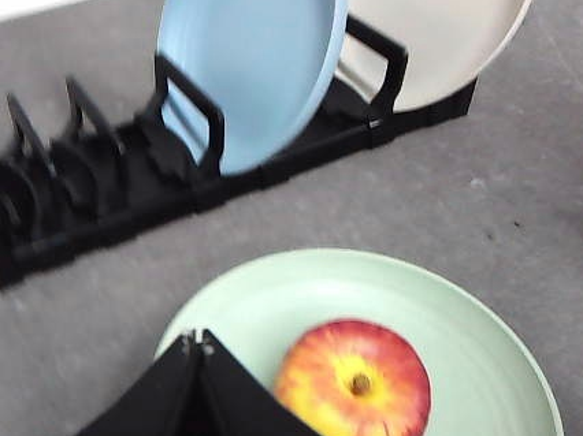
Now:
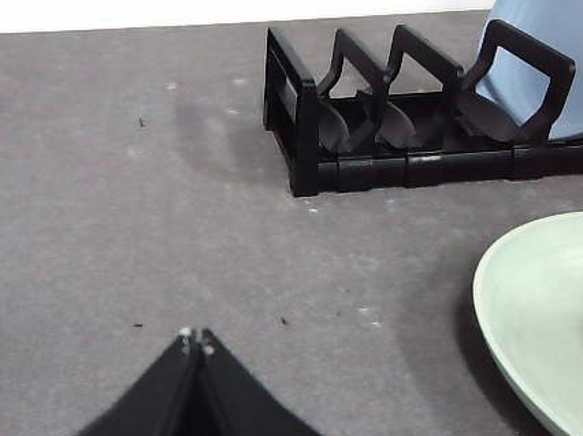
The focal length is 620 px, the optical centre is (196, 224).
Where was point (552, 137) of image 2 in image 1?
[223, 173]
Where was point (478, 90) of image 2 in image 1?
[163, 115]
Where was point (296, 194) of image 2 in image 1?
[1, 287]
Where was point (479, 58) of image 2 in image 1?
[155, 89]
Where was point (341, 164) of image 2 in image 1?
[35, 247]
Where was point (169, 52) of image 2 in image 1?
out of view
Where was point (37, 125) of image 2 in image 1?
out of view
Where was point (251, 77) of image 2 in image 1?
out of view
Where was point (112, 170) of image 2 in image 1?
out of view
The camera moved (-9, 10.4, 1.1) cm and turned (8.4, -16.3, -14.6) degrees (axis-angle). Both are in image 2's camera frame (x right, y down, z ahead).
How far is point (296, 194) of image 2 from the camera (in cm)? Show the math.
In image 1: (1, 287)
Lens distortion: small
Corrected for the turn = (1, 287) rotated by (-8.4, 16.3, 14.6) degrees = (159, 347)
Shift in y = 347 - 194 = 153 px
Pixels from centre = 347 - 224 = 123 px
Depth = (focal length * move down - pixels from centre * move ahead) / shift = (620 * 10.4 - 123 * 1.1) / 153 = (6448 - 135.3) / 153 = 6312.7 / 153 = 41.3 cm
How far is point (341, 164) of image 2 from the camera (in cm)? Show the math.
In image 1: (35, 247)
Lens distortion: small
Corrected for the turn = (35, 247) rotated by (-8.4, 16.3, 14.6) degrees = (200, 318)
Shift in y = 318 - 164 = 154 px
Pixels from centre = 318 - 224 = 94 px
Depth = (focal length * move down - pixels from centre * move ahead) / shift = (620 * 10.4 - 94 * 1.1) / 154 = (6448 - 103.4) / 154 = 6344.6 / 154 = 41.2 cm
